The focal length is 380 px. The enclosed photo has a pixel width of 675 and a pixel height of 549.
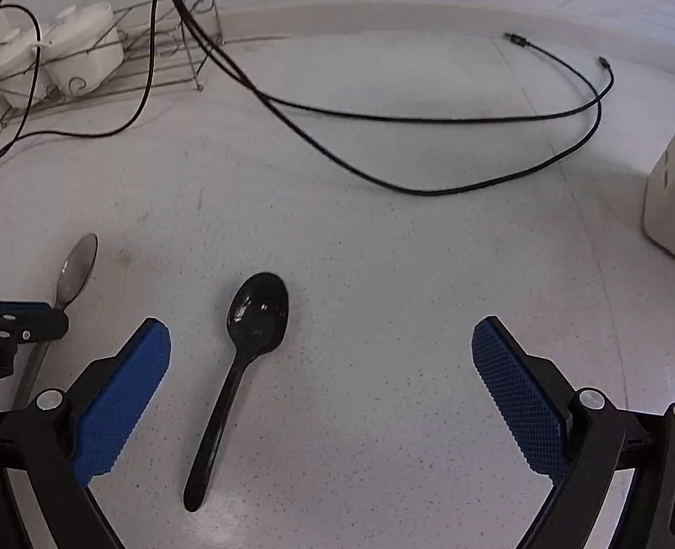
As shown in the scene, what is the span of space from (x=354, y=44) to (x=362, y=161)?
168 mm

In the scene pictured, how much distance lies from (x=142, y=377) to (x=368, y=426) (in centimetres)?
10.9

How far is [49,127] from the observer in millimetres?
302

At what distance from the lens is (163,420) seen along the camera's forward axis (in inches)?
6.65

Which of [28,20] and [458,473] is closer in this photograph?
[458,473]

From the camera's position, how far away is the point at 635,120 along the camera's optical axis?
0.259m

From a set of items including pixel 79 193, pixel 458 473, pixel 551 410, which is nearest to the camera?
pixel 551 410

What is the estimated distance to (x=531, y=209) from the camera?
219mm

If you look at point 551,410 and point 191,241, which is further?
point 191,241

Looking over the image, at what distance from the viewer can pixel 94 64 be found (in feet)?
0.912

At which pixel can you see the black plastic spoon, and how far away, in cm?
(240, 371), 17.4 cm

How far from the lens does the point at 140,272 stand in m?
0.213

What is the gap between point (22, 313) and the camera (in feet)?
0.510

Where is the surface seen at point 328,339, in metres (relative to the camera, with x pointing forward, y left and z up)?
(0.189, 0.004, -0.032)

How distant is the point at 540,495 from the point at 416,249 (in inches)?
5.96

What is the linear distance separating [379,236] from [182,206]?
131 millimetres

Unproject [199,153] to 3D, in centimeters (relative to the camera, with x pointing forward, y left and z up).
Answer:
(26.0, 10.3, 8.8)

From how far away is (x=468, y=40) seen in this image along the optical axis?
1.065ft
